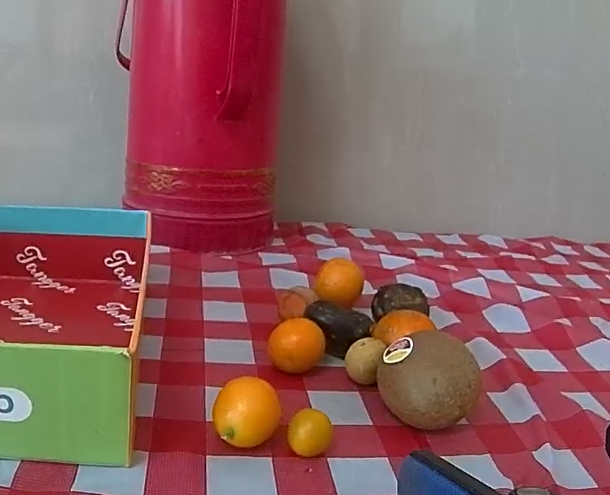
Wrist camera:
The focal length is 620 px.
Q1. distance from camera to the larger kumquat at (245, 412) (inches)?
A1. 10.5 in

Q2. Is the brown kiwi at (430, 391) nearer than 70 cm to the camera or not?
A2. Yes

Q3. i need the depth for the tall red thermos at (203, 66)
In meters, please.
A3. 0.505 m

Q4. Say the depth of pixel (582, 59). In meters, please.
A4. 0.732 m

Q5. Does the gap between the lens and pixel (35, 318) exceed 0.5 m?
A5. No

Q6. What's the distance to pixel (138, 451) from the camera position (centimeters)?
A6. 26.0 cm

